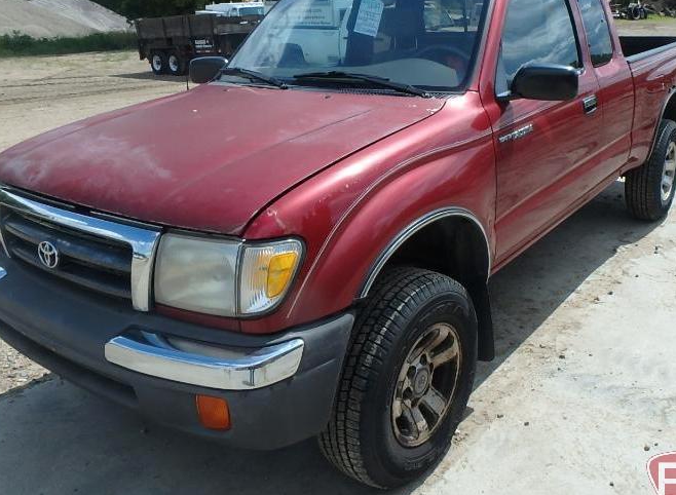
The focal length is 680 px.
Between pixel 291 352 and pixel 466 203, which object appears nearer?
pixel 291 352

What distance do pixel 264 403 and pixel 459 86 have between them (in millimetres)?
1683

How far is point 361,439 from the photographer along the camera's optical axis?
2.34 meters

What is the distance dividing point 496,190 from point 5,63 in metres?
26.1

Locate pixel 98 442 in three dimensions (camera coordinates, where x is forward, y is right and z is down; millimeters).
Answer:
(3020, -1054, 855)

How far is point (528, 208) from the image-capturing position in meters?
3.35

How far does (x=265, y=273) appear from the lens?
80.7 inches

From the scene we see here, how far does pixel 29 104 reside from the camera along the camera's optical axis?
1413 cm

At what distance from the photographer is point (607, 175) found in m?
4.35

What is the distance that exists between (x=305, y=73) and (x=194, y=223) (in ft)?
5.06

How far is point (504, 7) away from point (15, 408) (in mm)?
3011

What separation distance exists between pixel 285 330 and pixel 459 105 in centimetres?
135

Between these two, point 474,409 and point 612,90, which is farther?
point 612,90

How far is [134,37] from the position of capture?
33619 mm

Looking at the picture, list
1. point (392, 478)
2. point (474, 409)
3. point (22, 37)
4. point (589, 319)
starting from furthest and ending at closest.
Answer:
point (22, 37), point (589, 319), point (474, 409), point (392, 478)

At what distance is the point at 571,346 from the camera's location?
3.66 m

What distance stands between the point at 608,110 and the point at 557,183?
0.81m

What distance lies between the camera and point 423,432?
2.67 m

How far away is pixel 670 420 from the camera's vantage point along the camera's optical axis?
302 cm

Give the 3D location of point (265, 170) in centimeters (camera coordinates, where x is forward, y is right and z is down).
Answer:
(224, -24, -25)

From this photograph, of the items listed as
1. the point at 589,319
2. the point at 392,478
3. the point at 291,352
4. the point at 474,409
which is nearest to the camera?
the point at 291,352

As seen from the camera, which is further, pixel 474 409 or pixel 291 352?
pixel 474 409

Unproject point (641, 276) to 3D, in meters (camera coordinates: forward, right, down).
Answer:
(4.46, 1.97, 0.19)
